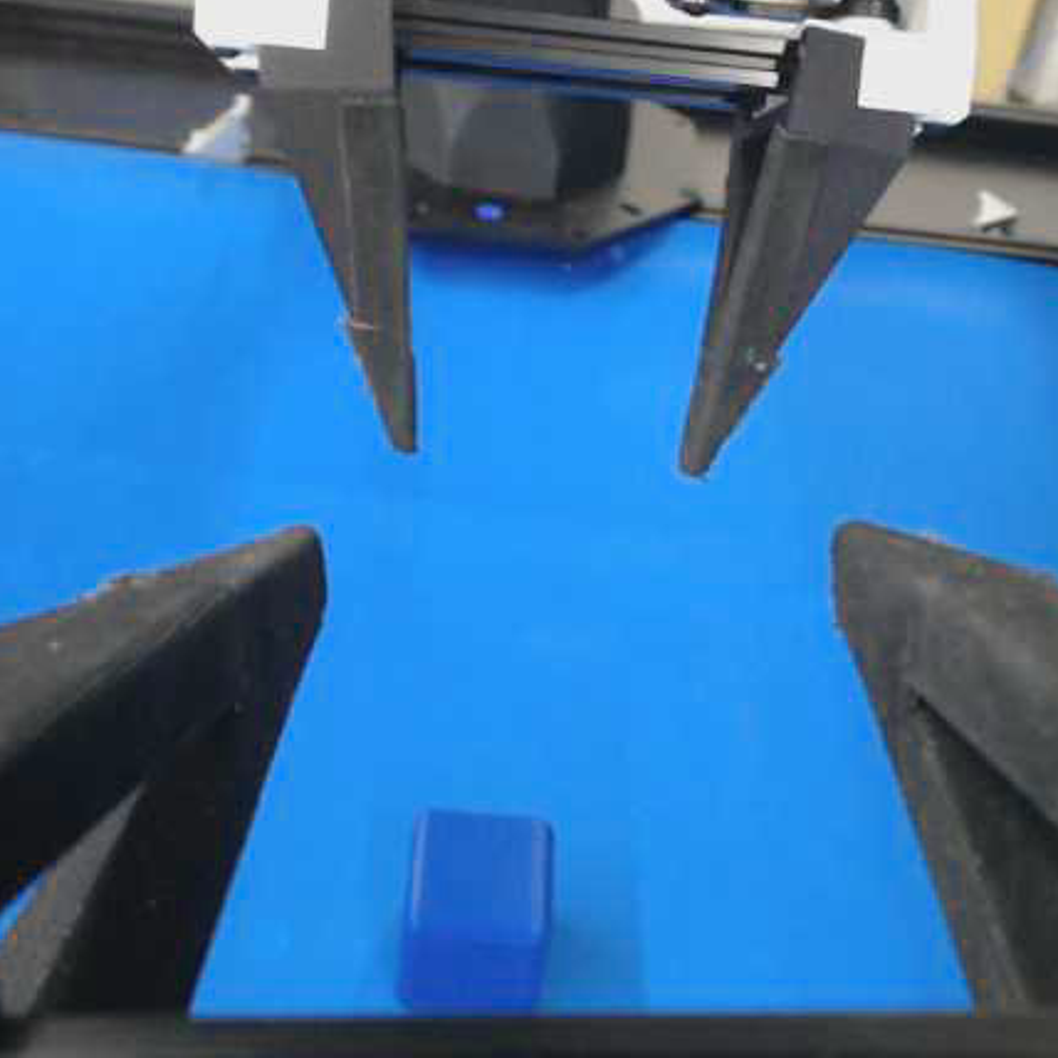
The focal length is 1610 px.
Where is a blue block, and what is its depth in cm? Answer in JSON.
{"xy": [475, 905], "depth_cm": 41.4}
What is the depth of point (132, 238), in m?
0.712
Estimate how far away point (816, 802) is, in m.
0.519
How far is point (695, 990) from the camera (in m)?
0.456
